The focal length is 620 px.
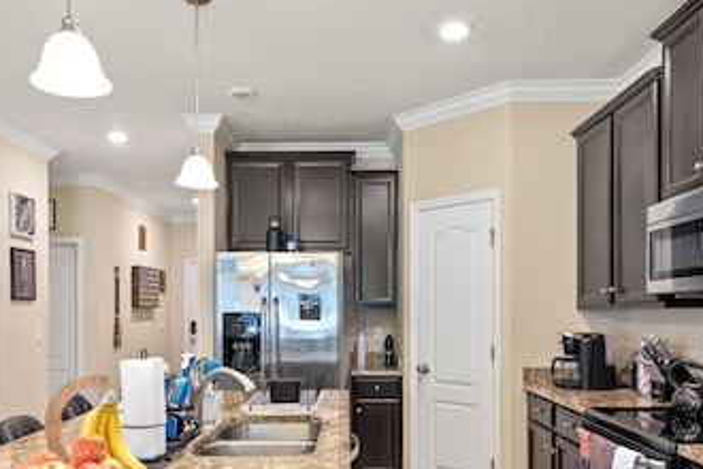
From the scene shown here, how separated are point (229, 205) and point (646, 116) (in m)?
3.09

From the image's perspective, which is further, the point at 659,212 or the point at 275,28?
the point at 275,28

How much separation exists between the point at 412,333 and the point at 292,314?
877 mm

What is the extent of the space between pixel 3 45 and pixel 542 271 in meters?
3.27

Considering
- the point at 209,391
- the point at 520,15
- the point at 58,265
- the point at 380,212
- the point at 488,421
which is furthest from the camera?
the point at 58,265

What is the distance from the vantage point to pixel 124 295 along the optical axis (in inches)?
274

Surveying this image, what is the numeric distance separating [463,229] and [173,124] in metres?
2.29

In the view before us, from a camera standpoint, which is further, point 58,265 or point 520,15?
point 58,265

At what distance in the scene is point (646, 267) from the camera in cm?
284

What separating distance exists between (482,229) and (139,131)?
274cm

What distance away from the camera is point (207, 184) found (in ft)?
10.3

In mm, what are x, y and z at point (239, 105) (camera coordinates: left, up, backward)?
(759, 844, -4315)

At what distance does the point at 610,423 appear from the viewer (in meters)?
2.41

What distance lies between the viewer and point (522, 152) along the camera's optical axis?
3964 mm

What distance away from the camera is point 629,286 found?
313 centimetres

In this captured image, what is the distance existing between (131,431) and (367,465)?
2961 mm

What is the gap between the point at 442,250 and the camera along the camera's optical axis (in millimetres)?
4233

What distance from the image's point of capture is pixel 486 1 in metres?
2.96

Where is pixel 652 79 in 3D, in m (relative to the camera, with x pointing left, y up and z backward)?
(-1.33, 0.66, -2.91)

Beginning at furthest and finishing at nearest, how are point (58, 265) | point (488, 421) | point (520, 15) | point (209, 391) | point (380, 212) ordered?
point (58, 265), point (380, 212), point (488, 421), point (520, 15), point (209, 391)

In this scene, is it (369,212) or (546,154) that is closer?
(546,154)

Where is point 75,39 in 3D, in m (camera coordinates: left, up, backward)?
(0.78, 0.54, -1.81)

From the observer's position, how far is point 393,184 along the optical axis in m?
5.07
